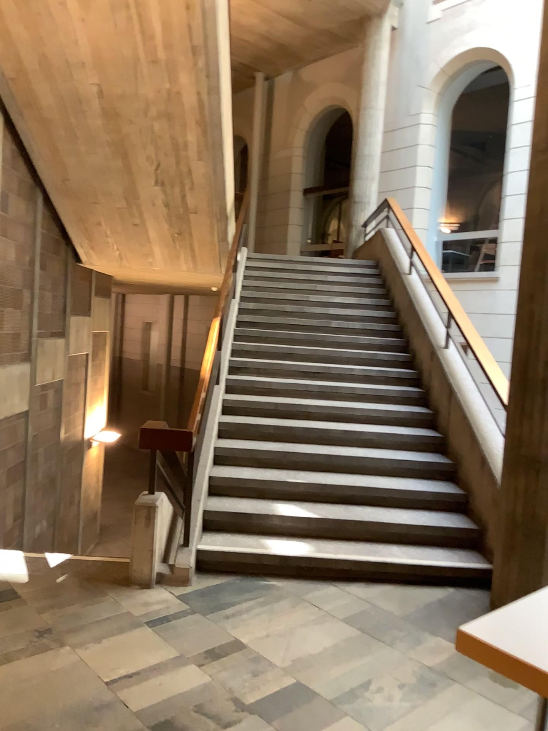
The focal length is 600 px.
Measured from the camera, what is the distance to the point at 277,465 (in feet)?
15.3

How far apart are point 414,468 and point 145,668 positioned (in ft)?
8.70

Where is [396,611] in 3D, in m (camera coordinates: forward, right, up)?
(3.47, 0.71, -1.46)

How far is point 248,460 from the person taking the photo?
468 cm

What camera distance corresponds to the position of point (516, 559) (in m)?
3.44

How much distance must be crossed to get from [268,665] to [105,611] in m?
0.97

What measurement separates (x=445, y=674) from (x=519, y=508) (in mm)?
1035

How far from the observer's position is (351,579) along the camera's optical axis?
3.84 m

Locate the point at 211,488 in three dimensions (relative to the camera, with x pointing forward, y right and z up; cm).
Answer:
(440, -45, -96)

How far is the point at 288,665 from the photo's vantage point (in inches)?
112

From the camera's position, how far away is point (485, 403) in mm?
4492

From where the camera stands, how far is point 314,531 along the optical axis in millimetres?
4215

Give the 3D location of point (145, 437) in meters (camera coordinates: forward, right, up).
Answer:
(3.97, -0.84, -0.52)

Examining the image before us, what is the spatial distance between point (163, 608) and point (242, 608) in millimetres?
442

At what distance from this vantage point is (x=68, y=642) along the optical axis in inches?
114

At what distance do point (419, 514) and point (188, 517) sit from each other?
5.39 feet

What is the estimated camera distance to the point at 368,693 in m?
2.65
